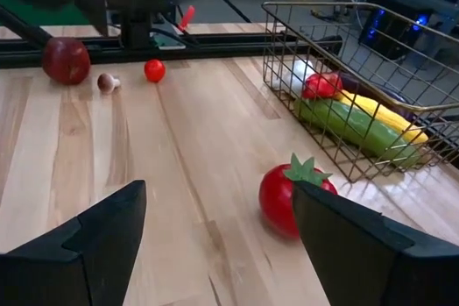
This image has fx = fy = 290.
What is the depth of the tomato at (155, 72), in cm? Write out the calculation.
Actual span ≈ 3.4 cm
Edges: (155, 60), (155, 81)
Apparent span = 81 - 60 = 21 px
Depth = focal length · actual span / apparent span = 290 · 3.4 / 21 = 47.0 cm
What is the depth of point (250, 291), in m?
0.231
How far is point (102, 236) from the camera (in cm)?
6.8
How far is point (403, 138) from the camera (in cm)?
35.1
